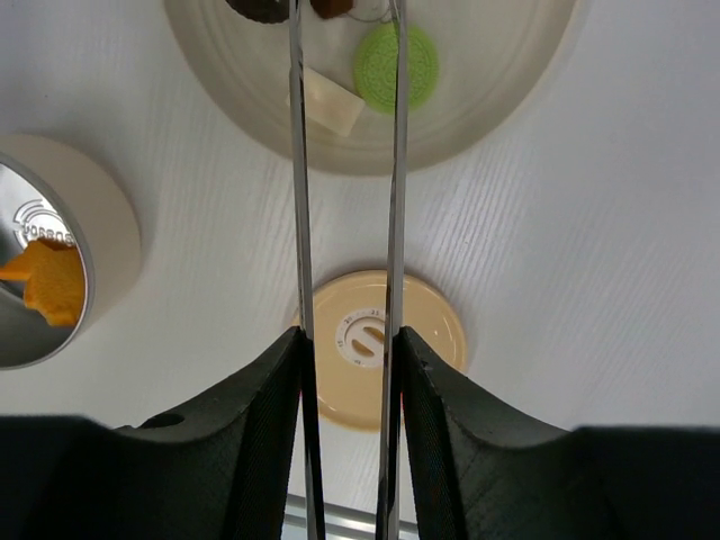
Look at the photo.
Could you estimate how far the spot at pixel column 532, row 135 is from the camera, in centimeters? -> 24.5cm.
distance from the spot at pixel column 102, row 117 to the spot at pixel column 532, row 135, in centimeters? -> My estimate is 23.9cm.
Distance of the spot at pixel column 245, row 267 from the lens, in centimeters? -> It's roughly 27.1cm from the lens.
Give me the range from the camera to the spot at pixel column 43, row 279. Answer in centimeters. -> 24.4cm, roughly.
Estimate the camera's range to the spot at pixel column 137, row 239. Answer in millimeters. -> Depth: 259mm.
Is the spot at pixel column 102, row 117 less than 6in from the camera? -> no
